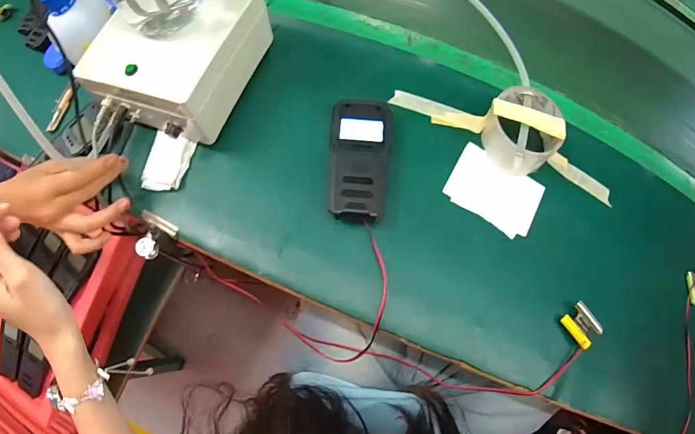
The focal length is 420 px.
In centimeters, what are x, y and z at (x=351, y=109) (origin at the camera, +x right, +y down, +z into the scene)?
(0.5, -11.2, 42.9)

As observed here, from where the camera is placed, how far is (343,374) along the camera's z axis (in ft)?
1.732

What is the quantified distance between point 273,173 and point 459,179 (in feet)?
0.634

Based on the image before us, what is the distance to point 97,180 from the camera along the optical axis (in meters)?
0.367

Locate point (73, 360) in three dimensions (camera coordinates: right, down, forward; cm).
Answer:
(-20.5, 10.6, 25.4)

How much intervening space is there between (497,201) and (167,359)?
3.029ft

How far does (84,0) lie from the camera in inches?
13.92

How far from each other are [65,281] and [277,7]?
524mm

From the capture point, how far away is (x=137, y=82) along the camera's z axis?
0.351 m

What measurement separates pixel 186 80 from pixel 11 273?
22.3 cm

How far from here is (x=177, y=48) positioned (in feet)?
1.173

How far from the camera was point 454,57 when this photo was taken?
47.2cm

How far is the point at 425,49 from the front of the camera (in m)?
0.472

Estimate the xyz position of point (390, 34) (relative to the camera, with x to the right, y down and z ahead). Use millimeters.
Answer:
(55, -220, 473)

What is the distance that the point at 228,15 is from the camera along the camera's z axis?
36.7 centimetres

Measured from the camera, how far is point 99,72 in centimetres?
35.3

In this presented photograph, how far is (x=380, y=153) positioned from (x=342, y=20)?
0.192 metres

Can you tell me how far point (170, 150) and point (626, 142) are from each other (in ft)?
1.786
